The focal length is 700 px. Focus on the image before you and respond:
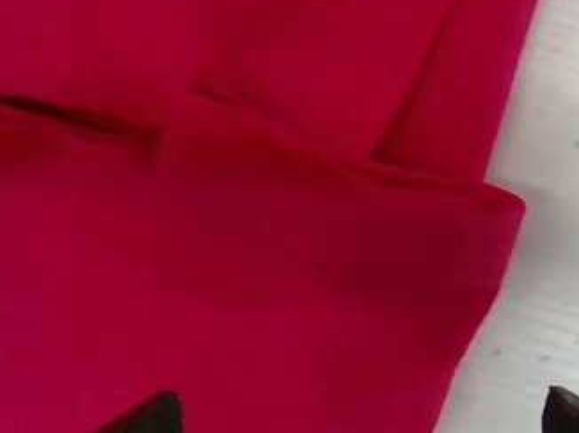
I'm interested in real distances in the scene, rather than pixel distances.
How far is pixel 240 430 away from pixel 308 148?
0.094m

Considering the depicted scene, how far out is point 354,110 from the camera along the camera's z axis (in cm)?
18.2

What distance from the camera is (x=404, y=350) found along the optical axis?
0.197 metres

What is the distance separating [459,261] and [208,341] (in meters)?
0.080

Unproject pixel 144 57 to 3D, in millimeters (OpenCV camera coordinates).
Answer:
(-37, -40, 191)

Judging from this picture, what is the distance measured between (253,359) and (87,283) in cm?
5.5

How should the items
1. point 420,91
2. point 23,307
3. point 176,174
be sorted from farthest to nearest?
point 23,307, point 176,174, point 420,91

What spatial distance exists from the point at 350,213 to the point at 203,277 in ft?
0.161

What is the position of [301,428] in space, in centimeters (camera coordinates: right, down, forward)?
(0.3, 6.6, 21.4)

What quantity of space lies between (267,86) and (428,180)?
0.157 ft

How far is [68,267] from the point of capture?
217mm

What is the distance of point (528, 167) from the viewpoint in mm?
179

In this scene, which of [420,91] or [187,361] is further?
[187,361]

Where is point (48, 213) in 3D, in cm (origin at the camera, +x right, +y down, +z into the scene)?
(-6.9, 0.0, 21.3)

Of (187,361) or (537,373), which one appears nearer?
(537,373)

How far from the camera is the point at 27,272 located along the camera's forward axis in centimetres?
22.1

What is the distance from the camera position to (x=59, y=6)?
194 mm

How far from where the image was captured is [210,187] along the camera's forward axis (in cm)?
19.6

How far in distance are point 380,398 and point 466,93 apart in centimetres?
9.2

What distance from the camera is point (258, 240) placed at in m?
0.199

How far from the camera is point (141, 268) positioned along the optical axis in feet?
0.694

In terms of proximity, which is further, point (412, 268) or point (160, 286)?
point (160, 286)

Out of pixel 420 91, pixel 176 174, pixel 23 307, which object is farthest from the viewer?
pixel 23 307
